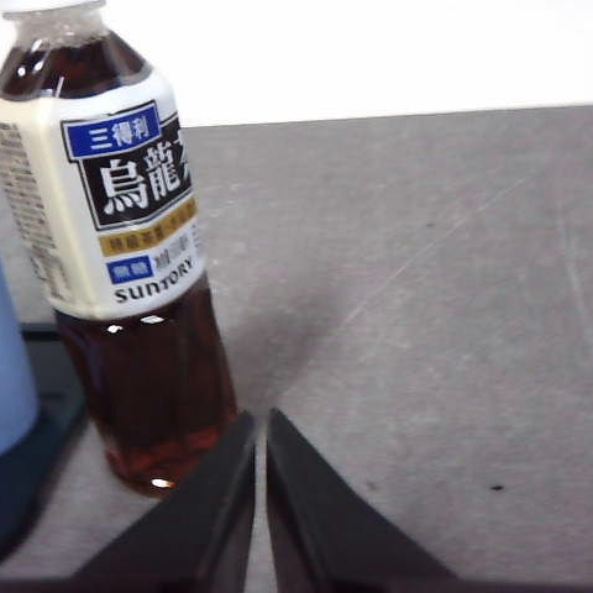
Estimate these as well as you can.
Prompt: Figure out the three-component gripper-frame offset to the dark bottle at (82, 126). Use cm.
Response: left: 5.0 / up: 5.9 / forward: 6.0

